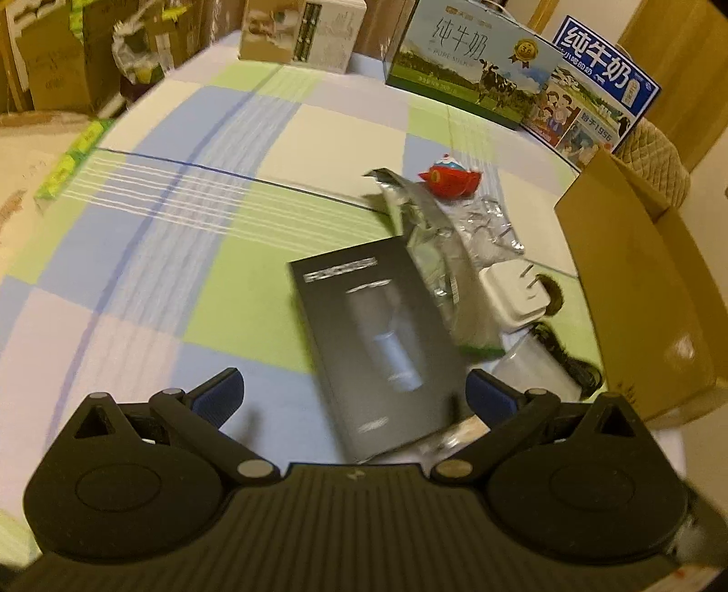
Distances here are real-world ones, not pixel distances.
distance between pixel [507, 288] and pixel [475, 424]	125 mm
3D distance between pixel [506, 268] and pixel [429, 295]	128 mm
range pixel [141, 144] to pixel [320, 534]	383 mm
